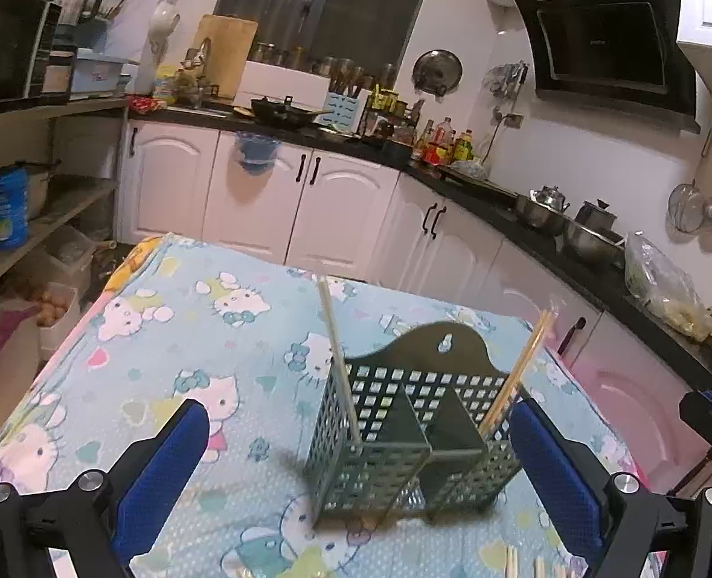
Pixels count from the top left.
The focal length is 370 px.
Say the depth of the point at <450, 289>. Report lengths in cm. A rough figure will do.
118 centimetres

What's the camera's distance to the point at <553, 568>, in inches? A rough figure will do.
10 inches

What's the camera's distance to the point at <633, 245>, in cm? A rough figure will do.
59 centimetres

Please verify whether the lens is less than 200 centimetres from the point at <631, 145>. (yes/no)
yes

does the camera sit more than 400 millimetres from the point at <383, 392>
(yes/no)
no

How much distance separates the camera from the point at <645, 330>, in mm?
505 millimetres

